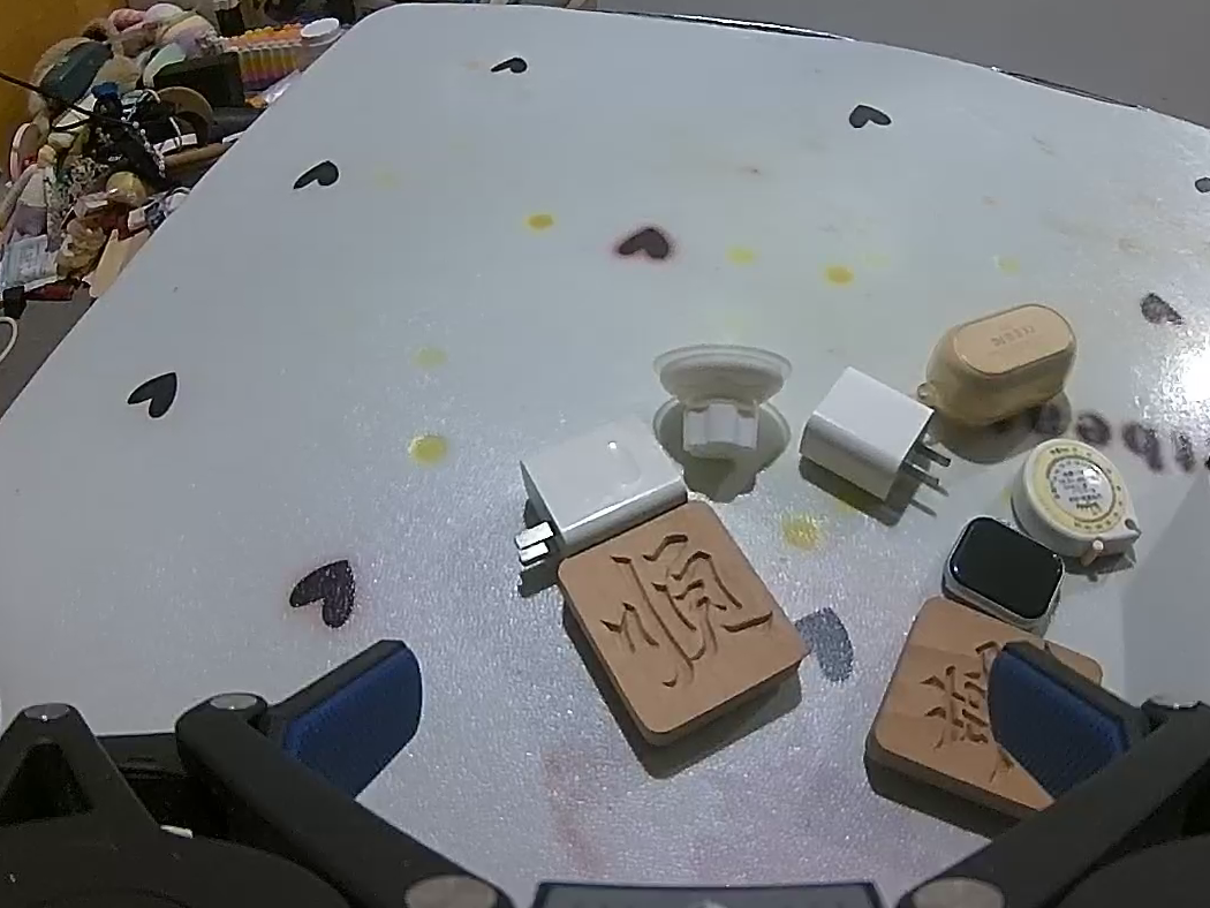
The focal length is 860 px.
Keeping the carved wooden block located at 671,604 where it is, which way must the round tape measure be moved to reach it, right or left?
left

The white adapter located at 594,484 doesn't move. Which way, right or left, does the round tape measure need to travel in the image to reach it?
left

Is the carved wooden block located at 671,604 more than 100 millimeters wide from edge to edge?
nope

